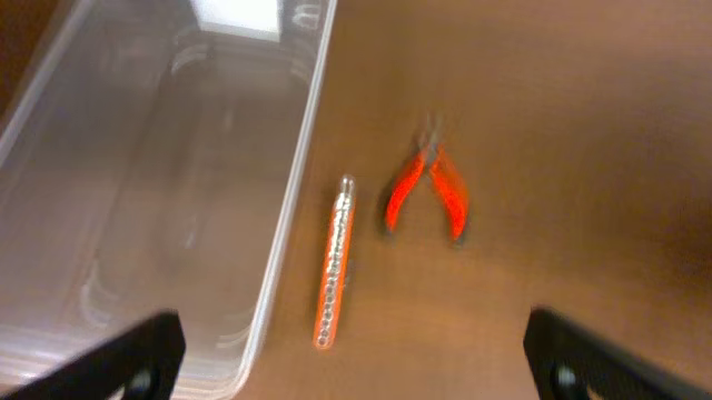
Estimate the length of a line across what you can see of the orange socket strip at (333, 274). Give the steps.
Physical size ≈ 15.1 cm
Endpoints: (323, 349), (347, 175)
Apparent size = √((347 - 323)² + (349 - 175)²) = 176 px
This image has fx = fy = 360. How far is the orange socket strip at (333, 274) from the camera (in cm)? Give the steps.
Depth = focal length · physical size / apparent size = 360 · 15.1 / 176 = 30.9 cm
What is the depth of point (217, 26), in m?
0.390
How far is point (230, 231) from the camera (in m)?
0.314
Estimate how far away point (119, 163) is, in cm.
33.0
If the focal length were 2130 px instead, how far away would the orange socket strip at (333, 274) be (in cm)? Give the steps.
Depth = focal length · physical size / apparent size = 2130 · 15.1 / 176 = 182.7 cm
